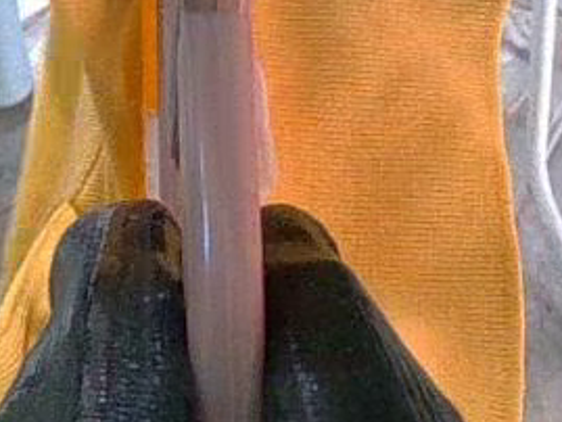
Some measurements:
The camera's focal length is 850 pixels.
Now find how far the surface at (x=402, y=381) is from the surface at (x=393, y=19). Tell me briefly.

About 0.075m, straight-line.

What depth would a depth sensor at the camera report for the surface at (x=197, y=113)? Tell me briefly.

Around 0.074m.

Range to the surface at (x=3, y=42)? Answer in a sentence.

It's roughly 1.007m from the lens.

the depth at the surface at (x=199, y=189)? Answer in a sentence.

It's about 0.071m away.

